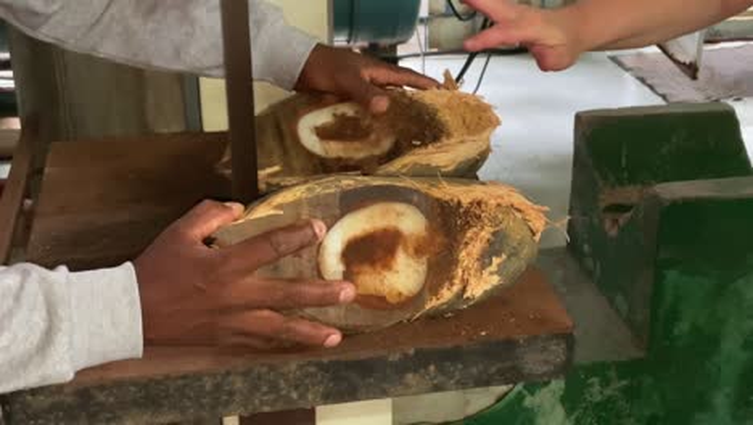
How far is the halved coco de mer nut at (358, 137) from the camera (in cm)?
95.0
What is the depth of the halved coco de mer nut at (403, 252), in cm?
76.9
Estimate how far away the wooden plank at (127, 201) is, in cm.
97.9
